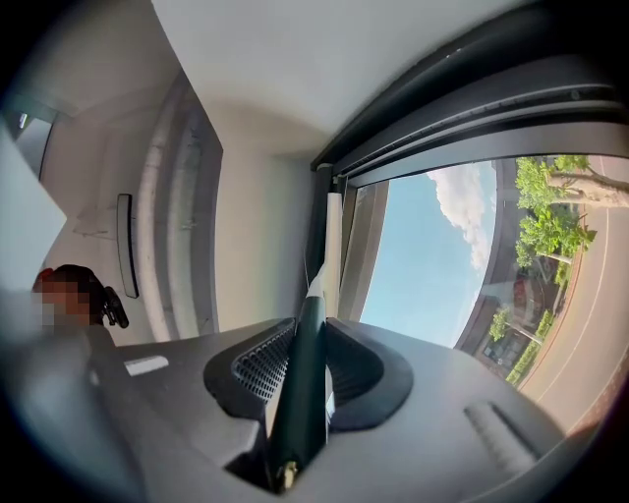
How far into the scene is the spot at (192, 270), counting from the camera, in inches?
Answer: 21 in
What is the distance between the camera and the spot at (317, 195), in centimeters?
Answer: 33 cm
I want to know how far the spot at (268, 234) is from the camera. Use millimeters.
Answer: 397 mm
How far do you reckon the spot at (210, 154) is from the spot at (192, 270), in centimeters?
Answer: 49 cm
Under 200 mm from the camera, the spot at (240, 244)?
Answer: Nope
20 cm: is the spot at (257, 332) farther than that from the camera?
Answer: Nope
